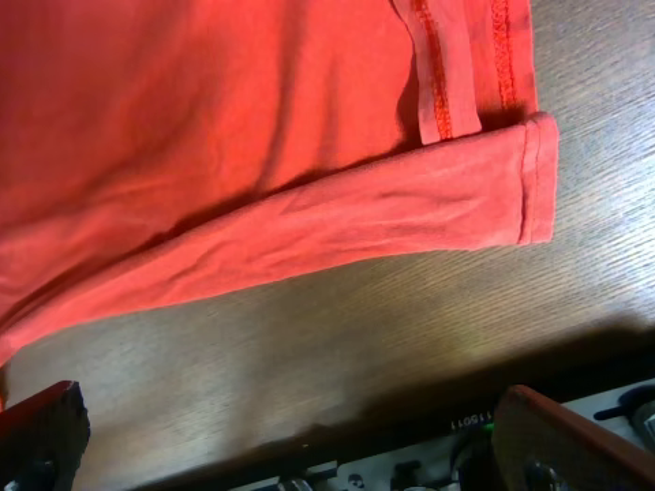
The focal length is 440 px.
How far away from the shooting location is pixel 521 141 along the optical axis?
0.20 m

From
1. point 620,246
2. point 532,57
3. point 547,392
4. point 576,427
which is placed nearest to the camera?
point 576,427

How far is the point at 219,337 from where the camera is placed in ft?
0.93

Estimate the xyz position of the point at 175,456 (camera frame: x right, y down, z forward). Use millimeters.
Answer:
(-119, 164, 335)

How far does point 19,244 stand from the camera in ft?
0.89

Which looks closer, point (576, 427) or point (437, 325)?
point (576, 427)

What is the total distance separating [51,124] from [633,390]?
1.104 ft

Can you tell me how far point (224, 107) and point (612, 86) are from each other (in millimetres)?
178

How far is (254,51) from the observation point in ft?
0.69

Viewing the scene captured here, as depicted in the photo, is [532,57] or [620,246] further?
[620,246]

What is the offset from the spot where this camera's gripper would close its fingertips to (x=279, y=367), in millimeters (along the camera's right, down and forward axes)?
(-24, 45, 192)

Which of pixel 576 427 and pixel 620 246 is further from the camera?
pixel 620 246

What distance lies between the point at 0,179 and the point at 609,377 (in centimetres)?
36.3

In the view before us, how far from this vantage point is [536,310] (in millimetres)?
248

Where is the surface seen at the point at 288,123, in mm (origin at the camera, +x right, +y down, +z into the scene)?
(-20, -61, 222)

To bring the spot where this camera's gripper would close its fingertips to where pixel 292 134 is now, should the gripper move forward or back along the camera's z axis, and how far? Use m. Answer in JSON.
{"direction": "forward", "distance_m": 0.129}

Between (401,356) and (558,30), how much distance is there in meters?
0.18

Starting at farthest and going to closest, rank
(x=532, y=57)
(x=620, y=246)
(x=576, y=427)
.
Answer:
(x=620, y=246)
(x=532, y=57)
(x=576, y=427)

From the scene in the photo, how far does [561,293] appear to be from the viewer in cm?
24.3

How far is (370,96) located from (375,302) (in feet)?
0.37

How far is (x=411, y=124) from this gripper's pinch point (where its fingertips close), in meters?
0.16

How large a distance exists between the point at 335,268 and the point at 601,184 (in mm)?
136

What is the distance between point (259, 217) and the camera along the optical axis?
0.779 feet

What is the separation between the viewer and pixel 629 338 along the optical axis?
248 mm

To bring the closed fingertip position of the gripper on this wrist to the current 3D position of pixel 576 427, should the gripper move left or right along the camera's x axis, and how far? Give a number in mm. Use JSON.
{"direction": "right", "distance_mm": 49}

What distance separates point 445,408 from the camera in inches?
10.97

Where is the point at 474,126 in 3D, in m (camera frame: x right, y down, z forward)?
(0.065, -0.054, 0.205)
